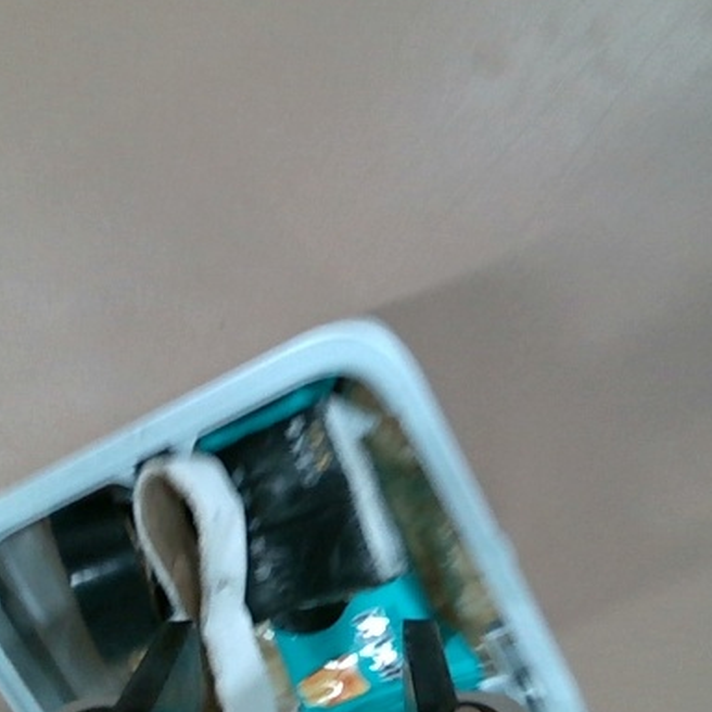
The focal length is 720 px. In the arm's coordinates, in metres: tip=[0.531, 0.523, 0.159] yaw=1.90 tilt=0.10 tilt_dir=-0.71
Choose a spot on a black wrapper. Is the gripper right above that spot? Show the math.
Black wrapper: at (303, 503)
Spot straight below the gripper: (314, 595)
Gap right in the picture ≈ -0.003 m
Gap up in the picture ≈ 0.024 m
Picture right, in the arm's axes = (cos(yaw), sin(yaw)) = (cos(1.90), sin(1.90)) = (-0.323, 0.946)
Picture up, in the arm's axes = (-sin(yaw), cos(yaw)) = (-0.946, -0.323)
Move = gap right * picture right + gap up * picture up = -0.003 * (-0.323, 0.946) + 0.024 * (-0.946, -0.323) = (-0.022, -0.011) m
New position = tip + move = (0.531, 0.523) + (-0.022, -0.011) = (0.509, 0.512) m
Distance to move = sqrt((-0.022)^2 + (-0.011)^2) = 0.025 m
Lined up (within 0.02 m)? 0.025 >= 0.02, so no
